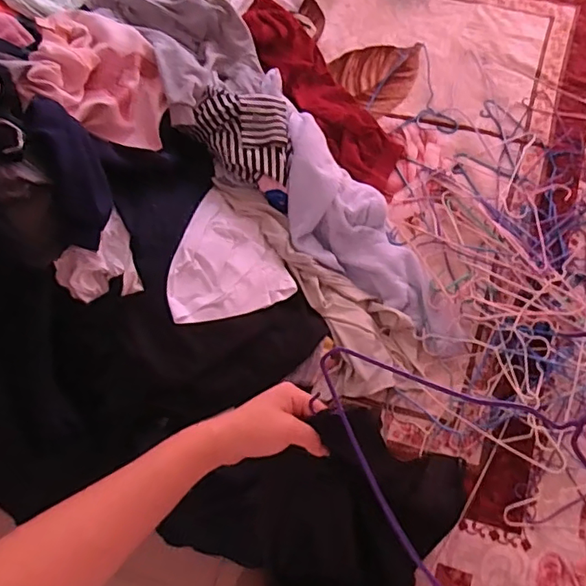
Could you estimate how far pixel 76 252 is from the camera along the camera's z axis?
3.163ft

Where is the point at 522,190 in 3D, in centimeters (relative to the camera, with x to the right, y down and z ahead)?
(53.0, -23.5, 113.5)

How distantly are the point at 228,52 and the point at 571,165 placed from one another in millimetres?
869

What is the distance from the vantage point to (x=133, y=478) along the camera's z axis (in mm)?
408

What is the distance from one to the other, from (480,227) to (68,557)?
3.189 ft

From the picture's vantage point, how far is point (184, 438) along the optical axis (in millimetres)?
444

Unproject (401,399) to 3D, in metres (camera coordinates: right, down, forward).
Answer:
(0.206, 0.201, 0.963)

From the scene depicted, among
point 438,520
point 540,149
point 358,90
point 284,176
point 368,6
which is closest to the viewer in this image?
point 438,520

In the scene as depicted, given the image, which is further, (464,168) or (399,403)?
(464,168)

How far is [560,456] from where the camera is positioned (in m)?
0.867

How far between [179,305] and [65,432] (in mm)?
273

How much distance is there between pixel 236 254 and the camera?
101.1 centimetres

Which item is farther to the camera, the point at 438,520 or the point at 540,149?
the point at 540,149

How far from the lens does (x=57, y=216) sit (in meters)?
0.928

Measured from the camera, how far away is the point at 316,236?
1.060 m

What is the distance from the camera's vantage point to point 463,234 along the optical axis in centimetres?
109.0

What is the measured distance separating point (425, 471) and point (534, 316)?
456 millimetres

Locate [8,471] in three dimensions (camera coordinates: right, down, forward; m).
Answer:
(-0.471, 0.296, 0.916)

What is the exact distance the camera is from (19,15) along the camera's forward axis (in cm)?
131.0

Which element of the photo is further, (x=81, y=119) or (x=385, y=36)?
(x=385, y=36)

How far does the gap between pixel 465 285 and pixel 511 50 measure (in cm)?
76.5

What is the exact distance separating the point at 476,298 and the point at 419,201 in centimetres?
27.4

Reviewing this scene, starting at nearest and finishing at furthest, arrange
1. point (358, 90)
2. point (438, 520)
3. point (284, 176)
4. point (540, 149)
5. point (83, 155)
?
1. point (438, 520)
2. point (83, 155)
3. point (284, 176)
4. point (540, 149)
5. point (358, 90)
